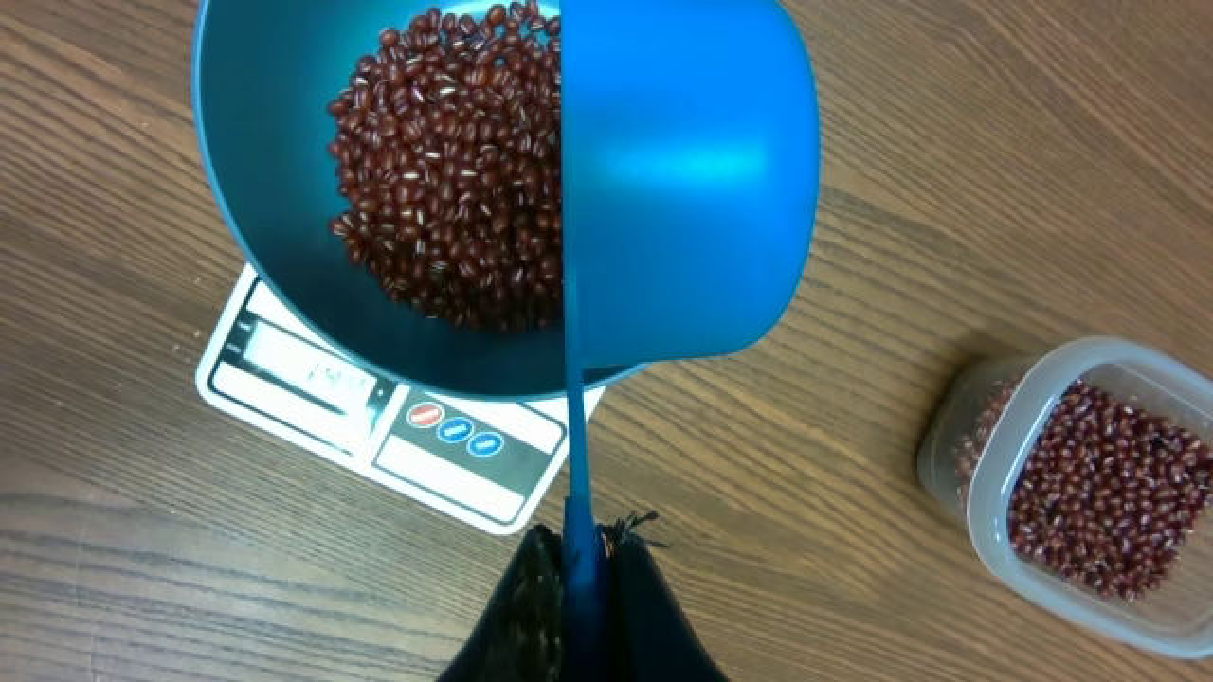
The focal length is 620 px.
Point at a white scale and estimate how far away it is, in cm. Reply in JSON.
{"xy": [469, 455], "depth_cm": 26.9}
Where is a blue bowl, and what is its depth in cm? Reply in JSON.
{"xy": [279, 48], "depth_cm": 18.8}
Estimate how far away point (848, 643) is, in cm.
33.3
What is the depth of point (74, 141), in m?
0.246
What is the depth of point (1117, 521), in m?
0.306
